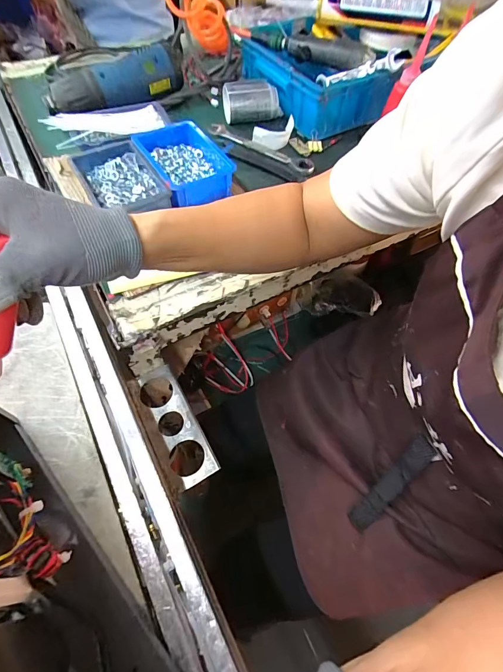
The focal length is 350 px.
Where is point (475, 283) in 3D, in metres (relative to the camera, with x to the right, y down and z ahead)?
(0.149, -0.035, 0.228)

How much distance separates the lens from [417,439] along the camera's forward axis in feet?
1.26

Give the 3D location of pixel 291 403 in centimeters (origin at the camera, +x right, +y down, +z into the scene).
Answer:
(6.3, 10.7, 54.5)

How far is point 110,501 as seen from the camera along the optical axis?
0.32 metres

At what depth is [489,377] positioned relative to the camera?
194mm

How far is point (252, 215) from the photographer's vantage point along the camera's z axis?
325 mm

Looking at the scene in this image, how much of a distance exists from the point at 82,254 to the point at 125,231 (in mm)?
37

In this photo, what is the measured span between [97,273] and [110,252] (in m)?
0.02

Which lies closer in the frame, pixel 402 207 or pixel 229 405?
pixel 402 207

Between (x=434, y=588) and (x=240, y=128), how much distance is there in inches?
29.53

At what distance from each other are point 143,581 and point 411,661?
0.20 meters

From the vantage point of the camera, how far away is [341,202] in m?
0.30

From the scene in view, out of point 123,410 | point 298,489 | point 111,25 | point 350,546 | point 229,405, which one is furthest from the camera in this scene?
point 111,25

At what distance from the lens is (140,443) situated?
0.37m

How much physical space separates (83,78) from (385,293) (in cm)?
71.7

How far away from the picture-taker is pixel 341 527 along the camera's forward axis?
0.45m

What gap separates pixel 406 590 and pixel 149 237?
1.548 feet

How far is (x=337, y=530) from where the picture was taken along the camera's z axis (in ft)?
1.49

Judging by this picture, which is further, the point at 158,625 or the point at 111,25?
the point at 111,25

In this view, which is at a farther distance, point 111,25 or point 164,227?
point 111,25

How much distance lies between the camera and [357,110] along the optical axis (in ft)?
2.09

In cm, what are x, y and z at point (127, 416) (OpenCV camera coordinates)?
(-13.5, 8.8, 38.4)

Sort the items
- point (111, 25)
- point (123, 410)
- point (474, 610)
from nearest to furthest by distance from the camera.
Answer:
point (474, 610)
point (123, 410)
point (111, 25)
